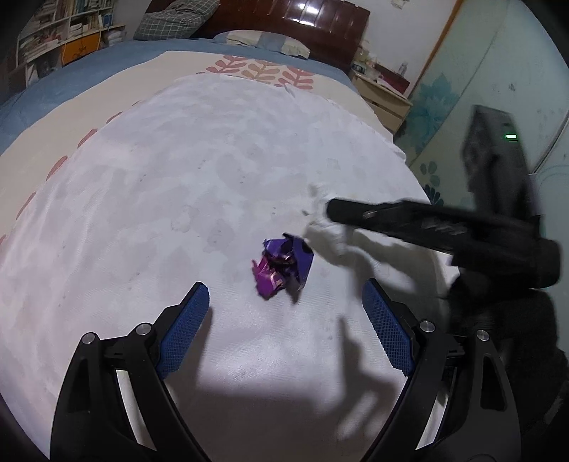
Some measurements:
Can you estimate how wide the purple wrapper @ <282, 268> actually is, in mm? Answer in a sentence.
Measured across, the purple wrapper @ <282, 268> comes to 44 millimetres.
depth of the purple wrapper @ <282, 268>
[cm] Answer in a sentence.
From where the picture was taken, the purple wrapper @ <282, 268> is about 14.5 centimetres away.
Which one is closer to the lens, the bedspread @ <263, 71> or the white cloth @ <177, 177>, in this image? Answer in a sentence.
Between the bedspread @ <263, 71> and the white cloth @ <177, 177>, the one closer to the camera is the white cloth.
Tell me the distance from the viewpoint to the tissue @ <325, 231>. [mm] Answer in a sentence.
From where the picture was taken, the tissue @ <325, 231> is about 189 millimetres away.
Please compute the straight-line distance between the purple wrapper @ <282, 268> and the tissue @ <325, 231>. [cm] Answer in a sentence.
A straight line from the purple wrapper @ <282, 268> to the tissue @ <325, 231> would be 6.3 centimetres long.
